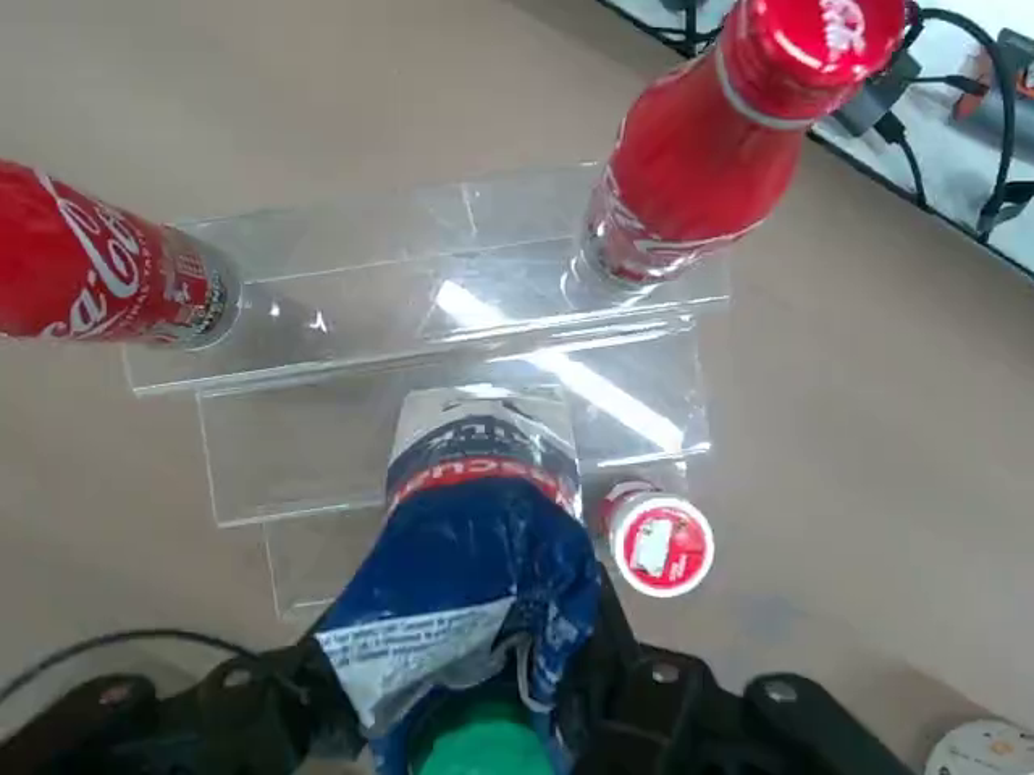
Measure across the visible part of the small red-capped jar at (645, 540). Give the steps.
True size ≈ 5.5 cm
Edges: (610, 550), (708, 524)
Size in the image = √((708 − 610)² + (550 − 524)²) = 101 px
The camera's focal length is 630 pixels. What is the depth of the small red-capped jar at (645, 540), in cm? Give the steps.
Distance from the camera = focal length × true size / size in the image = 630 × 5.5 / 101 = 34.3 cm
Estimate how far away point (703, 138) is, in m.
0.147
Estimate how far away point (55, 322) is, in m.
0.185
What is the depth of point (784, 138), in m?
0.139
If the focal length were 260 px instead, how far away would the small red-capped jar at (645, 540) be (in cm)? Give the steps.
Distance from the camera = focal length × true size / size in the image = 260 × 5.5 / 101 = 14.2 cm
